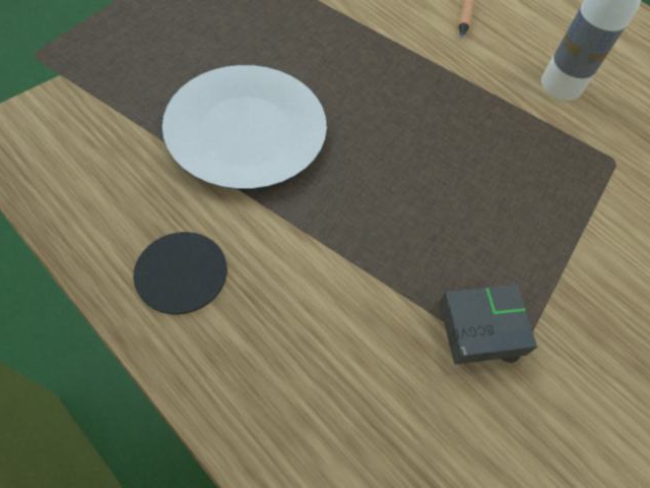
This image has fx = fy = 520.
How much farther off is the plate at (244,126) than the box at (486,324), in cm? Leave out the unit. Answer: 13.5
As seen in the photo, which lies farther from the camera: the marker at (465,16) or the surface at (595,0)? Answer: marker at (465,16)
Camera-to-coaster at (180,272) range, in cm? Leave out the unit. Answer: 54.0
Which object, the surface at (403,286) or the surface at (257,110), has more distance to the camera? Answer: surface at (257,110)
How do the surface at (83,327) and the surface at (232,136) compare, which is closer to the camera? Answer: surface at (232,136)
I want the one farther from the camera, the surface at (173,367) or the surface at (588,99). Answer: surface at (588,99)
